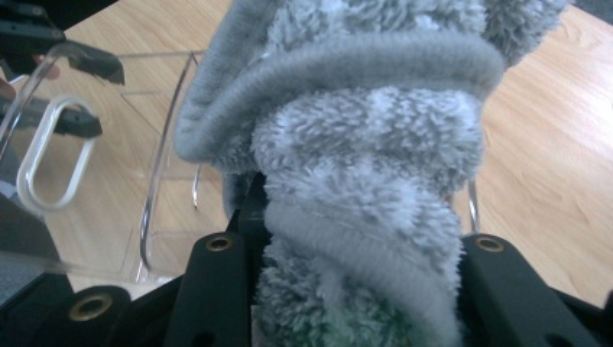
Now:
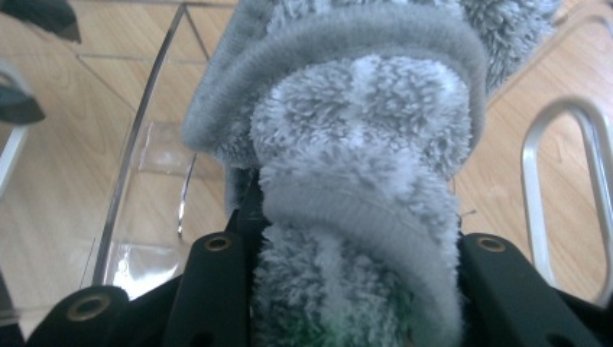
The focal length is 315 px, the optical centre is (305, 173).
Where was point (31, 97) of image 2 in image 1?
[95, 120]
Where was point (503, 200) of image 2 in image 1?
hidden
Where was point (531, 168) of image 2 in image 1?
hidden
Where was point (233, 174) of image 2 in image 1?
on the gripper
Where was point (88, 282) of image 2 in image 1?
[127, 263]
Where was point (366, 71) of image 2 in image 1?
moved
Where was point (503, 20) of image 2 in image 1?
moved
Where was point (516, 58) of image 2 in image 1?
moved
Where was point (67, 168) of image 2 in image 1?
[108, 181]
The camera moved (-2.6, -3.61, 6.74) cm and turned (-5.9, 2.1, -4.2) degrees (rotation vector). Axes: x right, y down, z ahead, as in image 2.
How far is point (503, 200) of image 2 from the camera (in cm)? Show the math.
Same point in image 1: hidden, so can't triangulate
Depth ~ 23.0 cm
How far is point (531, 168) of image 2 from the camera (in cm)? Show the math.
Same point in image 1: hidden, so can't triangulate
Depth ~ 23.7 cm
